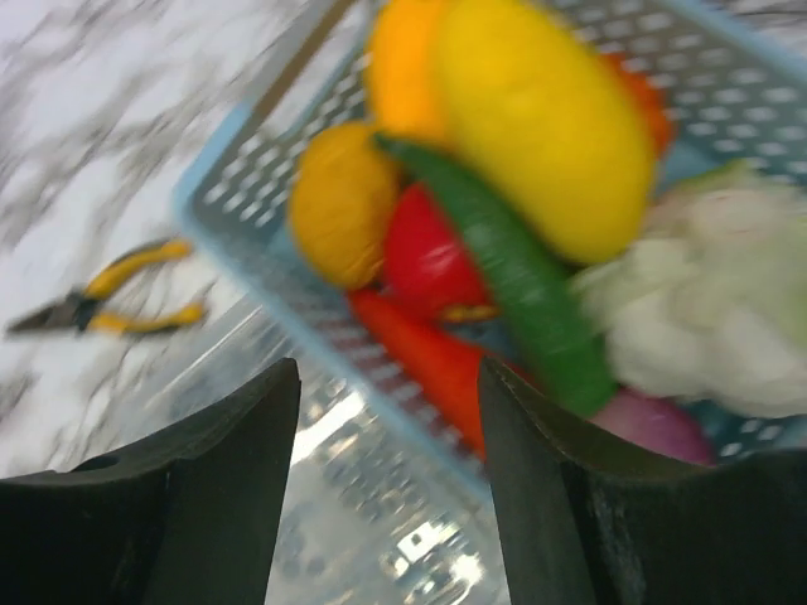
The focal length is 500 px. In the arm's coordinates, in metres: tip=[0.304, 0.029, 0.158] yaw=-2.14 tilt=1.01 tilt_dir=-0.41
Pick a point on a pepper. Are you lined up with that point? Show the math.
Pepper: at (550, 330)
Where the gripper would land, going straight down: (439, 368)
Error right in the image ≈ 0.050 m
Error up in the image ≈ 0.014 m
Image right, in the arm's axes = (cos(yaw), sin(yaw)) = (cos(-2.14), sin(-2.14)) = (-0.539, -0.842)
Image up, in the arm's axes = (-sin(yaw), cos(yaw)) = (0.842, -0.539)
Move = error right * image right + error up * image up = 0.050 * (-0.539, -0.842) + 0.014 * (0.842, -0.539) = (-0.015, -0.050) m
Target = tip + move = (0.304, 0.029) + (-0.015, -0.050) = (0.289, -0.021) m
Distance to move = sqrt((-0.015)^2 + (-0.050)^2) = 0.052 m
Lined up (within 0.02 m)? 0.052 >= 0.02, so no
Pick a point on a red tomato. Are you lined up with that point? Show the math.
Red tomato: at (430, 271)
Where the gripper would land, going straight down: (439, 368)
Error right in the image ≈ -0.001 m
Error up in the image ≈ 0.044 m
Image right, in the arm's axes = (cos(yaw), sin(yaw)) = (cos(-2.14), sin(-2.14)) = (-0.539, -0.842)
Image up, in the arm's axes = (-sin(yaw), cos(yaw)) = (0.842, -0.539)
Move = error right * image right + error up * image up = -0.001 * (-0.539, -0.842) + 0.044 * (0.842, -0.539) = (0.038, -0.023) m
Target = tip + move = (0.304, 0.029) + (0.038, -0.023) = (0.342, 0.006) m
Distance to move = sqrt(0.038^2 + (-0.023)^2) = 0.044 m
Lined up (within 0.02 m)? 0.044 >= 0.02, so no
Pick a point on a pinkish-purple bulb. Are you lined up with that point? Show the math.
Pinkish-purple bulb: at (651, 422)
Where the gripper would land, going straight down: (439, 368)
Error right in the image ≈ 0.090 m
Error up in the image ≈ -0.023 m
Image right, in the arm's axes = (cos(yaw), sin(yaw)) = (cos(-2.14), sin(-2.14)) = (-0.539, -0.842)
Image up, in the arm's axes = (-sin(yaw), cos(yaw)) = (0.842, -0.539)
Move = error right * image right + error up * image up = 0.090 * (-0.539, -0.842) + (-0.023) * (0.842, -0.539) = (-0.068, -0.063) m
Target = tip + move = (0.304, 0.029) + (-0.068, -0.063) = (0.236, -0.034) m
Distance to move = sqrt((-0.068)^2 + (-0.063)^2) = 0.093 m
Lined up (within 0.02 m)? 0.093 >= 0.02, so no
